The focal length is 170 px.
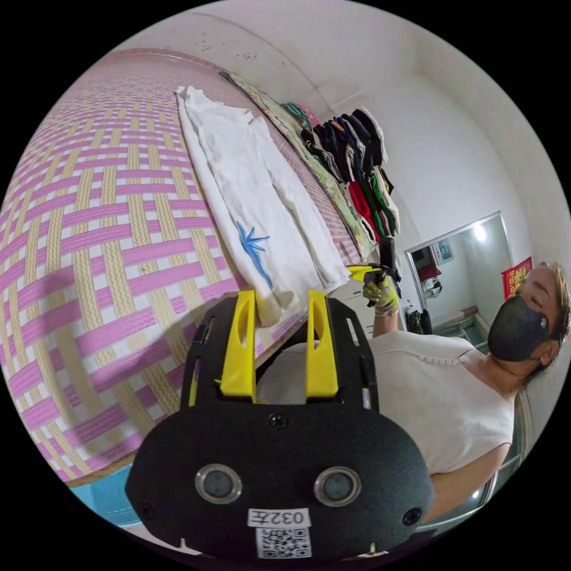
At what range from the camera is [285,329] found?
0.786 feet

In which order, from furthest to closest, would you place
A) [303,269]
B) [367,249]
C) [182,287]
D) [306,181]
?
[367,249] → [306,181] → [303,269] → [182,287]

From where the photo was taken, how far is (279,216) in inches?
11.44

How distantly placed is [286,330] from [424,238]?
2.416 m

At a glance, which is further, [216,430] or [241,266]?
[241,266]

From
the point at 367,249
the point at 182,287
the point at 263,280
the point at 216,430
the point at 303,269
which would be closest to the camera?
the point at 216,430

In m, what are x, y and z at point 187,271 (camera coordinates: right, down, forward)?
(-0.104, -0.021, 0.155)

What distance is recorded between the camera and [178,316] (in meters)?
0.136

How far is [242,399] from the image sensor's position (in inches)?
2.37

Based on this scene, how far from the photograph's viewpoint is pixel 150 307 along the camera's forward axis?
0.118 m

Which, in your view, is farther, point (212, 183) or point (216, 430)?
point (212, 183)

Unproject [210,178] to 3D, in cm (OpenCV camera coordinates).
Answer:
(-11.4, -16.6, 19.7)

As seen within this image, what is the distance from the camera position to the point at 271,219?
0.266 metres

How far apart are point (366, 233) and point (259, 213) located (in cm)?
89.0

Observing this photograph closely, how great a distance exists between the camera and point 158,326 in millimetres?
119

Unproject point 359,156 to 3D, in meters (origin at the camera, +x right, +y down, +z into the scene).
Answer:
(0.476, -0.902, 0.836)

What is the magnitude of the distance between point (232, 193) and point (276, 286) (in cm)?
15.6

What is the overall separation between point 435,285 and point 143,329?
5.644 meters

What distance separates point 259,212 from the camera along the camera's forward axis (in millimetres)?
245

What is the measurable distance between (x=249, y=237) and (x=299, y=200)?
0.800ft

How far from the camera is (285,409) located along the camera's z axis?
0.164ft

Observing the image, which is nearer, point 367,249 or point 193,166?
point 193,166

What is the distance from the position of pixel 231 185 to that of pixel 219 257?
0.127 metres
